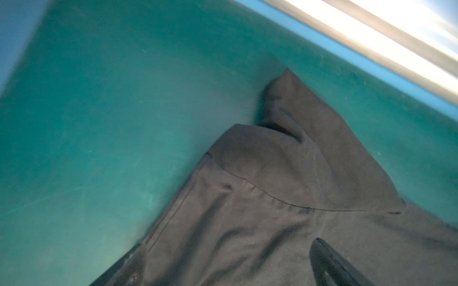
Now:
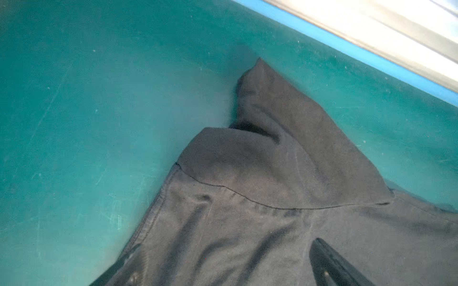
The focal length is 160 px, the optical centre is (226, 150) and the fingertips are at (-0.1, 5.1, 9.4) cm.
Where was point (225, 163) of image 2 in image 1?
[250, 157]
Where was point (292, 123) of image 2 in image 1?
[312, 128]
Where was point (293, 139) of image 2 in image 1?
[313, 142]
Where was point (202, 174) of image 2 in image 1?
[229, 164]
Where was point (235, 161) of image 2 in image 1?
[259, 156]
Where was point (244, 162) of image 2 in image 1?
[267, 158]
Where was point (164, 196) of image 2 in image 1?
[194, 180]
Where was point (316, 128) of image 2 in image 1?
[334, 135]
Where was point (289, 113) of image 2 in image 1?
[310, 119]
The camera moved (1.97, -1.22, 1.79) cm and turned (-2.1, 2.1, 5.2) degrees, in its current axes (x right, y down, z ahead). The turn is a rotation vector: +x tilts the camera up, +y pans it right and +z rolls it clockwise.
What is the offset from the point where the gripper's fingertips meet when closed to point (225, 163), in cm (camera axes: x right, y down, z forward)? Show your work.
Match in image 1: (250, 157)
Lens distortion: small
Corrected for the turn = (250, 157) rotated by (2.1, -2.1, -5.2) degrees = (244, 149)
Shift in x = 244 - 225 = 19 px
Pixels from centre = 244 - 226 = 18 px
Depth = (focal length * move right - pixels from centre * move ahead) / shift = (160 * 1.97 - 18 * 1.79) / 19 = (315.2 - 32.22) / 19 = 282.98 / 19 = 14.9 cm
Right of the camera = (x - centre x) * depth / focal length = (225 - 226) * 14.9 / 160 = -0.1 cm
Down from the camera = (y - centre y) * depth / focal length = (163 - 150) * 14.9 / 160 = 1.2 cm
From the fingertips = (right, down, depth) - fingertips = (-0.1, 1.2, 14.9) - (-0.1, 5.1, 9.4) = (0.0, -3.9, 5.5) cm
Would closing now pinch that exact spot? no
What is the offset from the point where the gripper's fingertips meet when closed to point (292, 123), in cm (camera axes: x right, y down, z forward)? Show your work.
Match in image 1: (312, 128)
Lens distortion: small
Corrected for the turn = (312, 128) rotated by (2.1, -2.1, -5.2) degrees = (303, 115)
Shift in x = 303 - 292 = 11 px
Pixels from centre = 303 - 226 = 77 px
Depth = (focal length * move right - pixels from centre * move ahead) / shift = (160 * 1.97 - 77 * 1.79) / 11 = (315.2 - 137.83) / 11 = 177.37 / 11 = 16.1 cm
Right of the camera ~ 6.7 cm
Down from the camera ~ -2.5 cm
From the fingertips = (right, down, depth) - fingertips = (6.7, -2.5, 16.1) - (-0.1, 5.1, 9.4) = (6.8, -7.6, 6.7) cm
Would closing now pinch that exact spot? no
